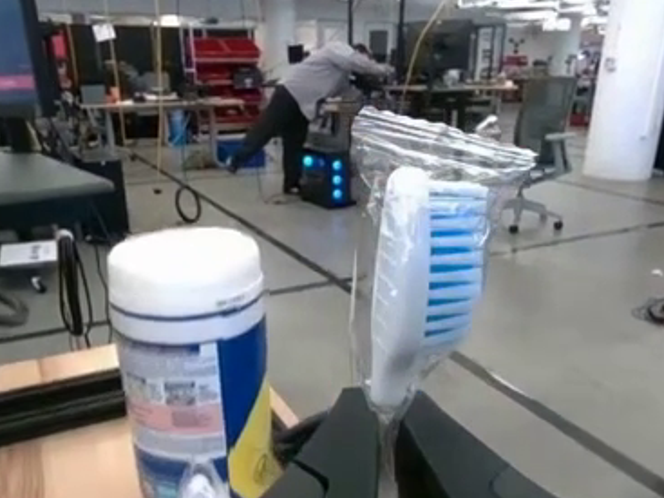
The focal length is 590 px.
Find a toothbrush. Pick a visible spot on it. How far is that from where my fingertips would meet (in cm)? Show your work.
Where the fingertips would meet: at (384, 413), depth ≈ 10.9 cm
Toothbrush: at (433, 218), depth ≈ 8.6 cm
Forward = object depth - fingertip depth = 8.6 - 10.9 = -2.3 cm
Right of the fingertips ≈ 0.5 cm
Down from the fingertips ≈ -3.2 cm
Straight-line distance = sqrt(forward^2 + right^2 + down^2) = sqrt((-2.3)^2 + 0.5^2 + (-3.2)^2) = 4.0 cm
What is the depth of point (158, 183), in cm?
544.9
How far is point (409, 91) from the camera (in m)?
4.877
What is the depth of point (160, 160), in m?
5.789
